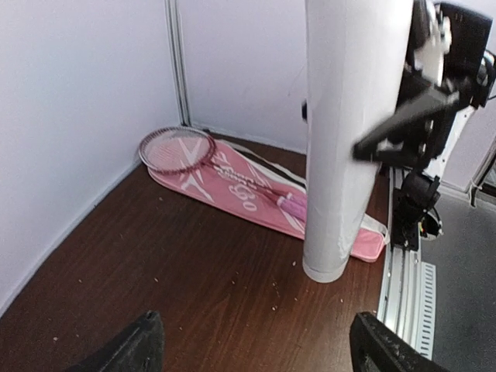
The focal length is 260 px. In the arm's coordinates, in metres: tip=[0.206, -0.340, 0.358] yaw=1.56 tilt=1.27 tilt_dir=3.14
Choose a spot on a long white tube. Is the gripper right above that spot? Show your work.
Long white tube: pixel (357, 38)
Going straight down, the gripper lands: below the image
Gap right in the image ≈ 0.054 m
Gap up in the image ≈ 0.111 m
Image right, in the arm's axes = (cos(yaw), sin(yaw)) = (cos(1.56), sin(1.56)) = (0.011, 1.000)
Image up, in the arm's axes = (-sin(yaw), cos(yaw)) = (-1.000, 0.011)
Move = gap right * image right + gap up * image up = 0.054 * (0.011, 1.000) + 0.111 * (-1.000, 0.011) = (-0.110, 0.055) m
Goal = tip + move = (0.206, -0.340) + (-0.110, 0.055) = (0.096, -0.285) m
Length of the move = sqrt((-0.110)^2 + 0.055^2) = 0.123 m
Lined up (within 0.02 m)? 0.123 >= 0.02, so no
